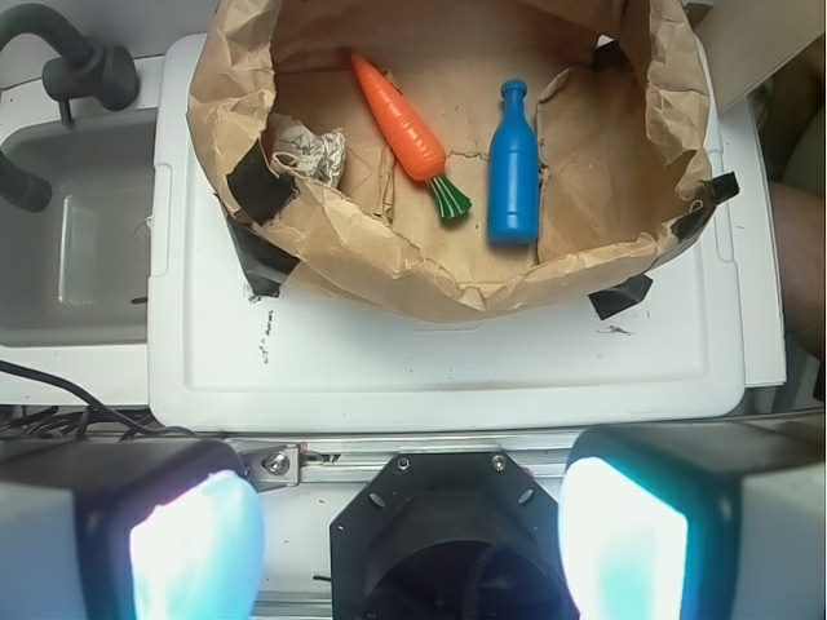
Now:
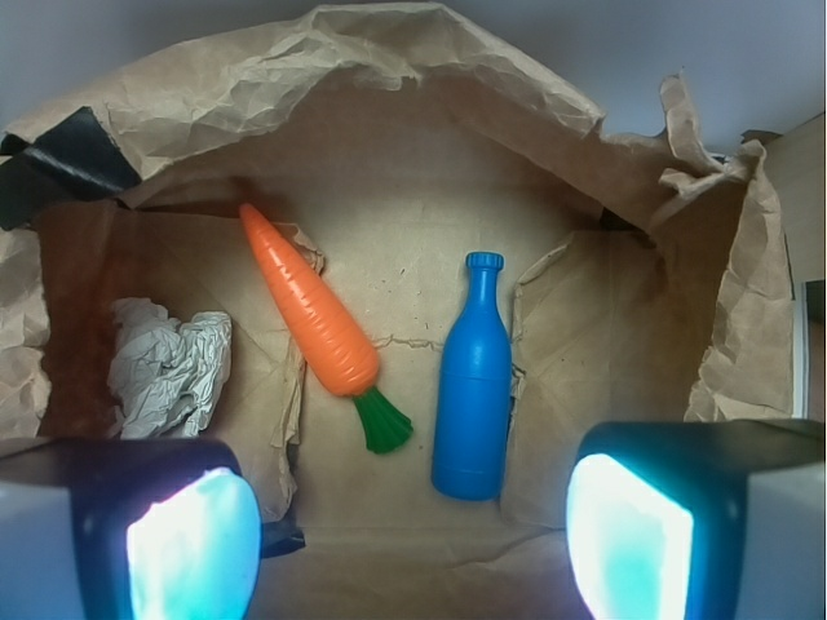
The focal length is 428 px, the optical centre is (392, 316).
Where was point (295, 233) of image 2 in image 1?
[386, 74]
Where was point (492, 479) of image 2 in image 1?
[531, 224]
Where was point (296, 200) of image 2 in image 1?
[381, 63]
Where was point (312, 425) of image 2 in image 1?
[399, 210]
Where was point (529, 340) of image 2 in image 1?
[548, 145]
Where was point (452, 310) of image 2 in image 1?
[493, 131]
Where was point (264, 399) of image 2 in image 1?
[365, 193]
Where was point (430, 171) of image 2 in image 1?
[472, 38]
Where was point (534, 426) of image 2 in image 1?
[557, 205]
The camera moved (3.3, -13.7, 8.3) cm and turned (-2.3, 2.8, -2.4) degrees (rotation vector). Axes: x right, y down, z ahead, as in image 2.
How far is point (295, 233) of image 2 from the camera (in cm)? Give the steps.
In image 1: (386, 74)
Lens distortion: small
Without the rotation = (386, 74) rotated by (2.3, -2.8, 2.4) degrees = (375, 50)
Shift in y = 50 - 233 = -183 px
Pixels from centre = 50 - 316 = -266 px
Depth = (focal length * move down - pixels from centre * move ahead) / shift = (428 * (-13.7) - (-266) * 8.3) / (-183) = (-5863.6 - (-2207.8)) / (-183) = -3655.8 / (-183) = 20.0 cm
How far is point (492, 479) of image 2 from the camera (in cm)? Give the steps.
In image 1: (531, 224)
Lens distortion: small
Without the rotation = (531, 224) rotated by (2.3, -2.8, 2.4) degrees = (513, 213)
Shift in y = 213 - 479 = -266 px
Pixels from centre = 213 - 316 = -103 px
Depth = (focal length * move down - pixels from centre * move ahead) / shift = (428 * (-13.7) - (-103) * 8.3) / (-266) = (-5863.6 - (-854.9)) / (-266) = -5008.7 / (-266) = 18.8 cm
